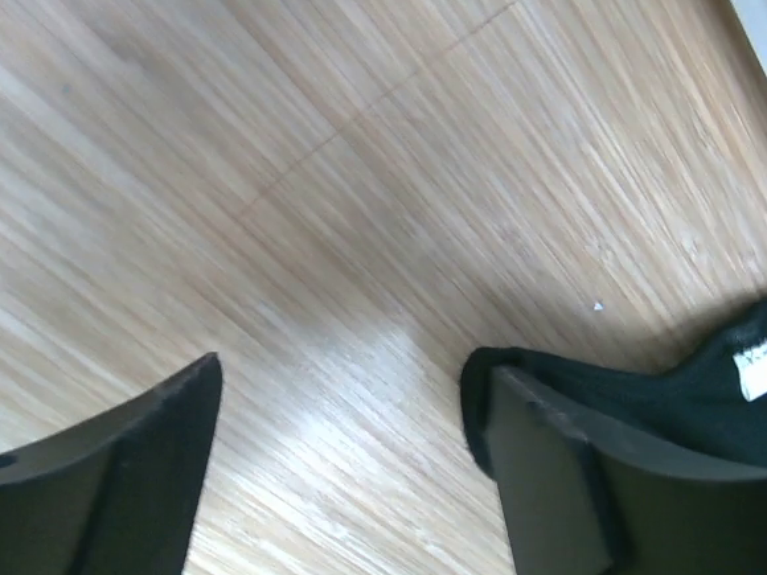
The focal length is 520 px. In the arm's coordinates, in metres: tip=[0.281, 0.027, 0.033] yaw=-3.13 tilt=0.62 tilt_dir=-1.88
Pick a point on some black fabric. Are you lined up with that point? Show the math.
Black fabric: pixel (692, 406)
Spot straight below the gripper: (339, 342)
Offset right in the picture ≈ 0.140 m
Offset up in the picture ≈ -0.036 m
Picture right, in the arm's axes = (cos(yaw), sin(yaw)) = (cos(-3.13), sin(-3.13)) = (-1.000, -0.012)
Picture up, in the arm's axes = (-sin(yaw), cos(yaw)) = (0.012, -1.000)
Move = offset right × picture right + offset up × picture up = 0.140 × (-1.000, -0.012) + (-0.036) × (0.012, -1.000) = (-0.140, 0.034) m
New position = tip + move = (0.281, 0.027) + (-0.140, 0.034) = (0.141, 0.061) m
Distance to move = √((-0.140)² + 0.034²) = 0.144 m
Lined up (within 0.02 m)? 0.144 ≥ 0.02, so no
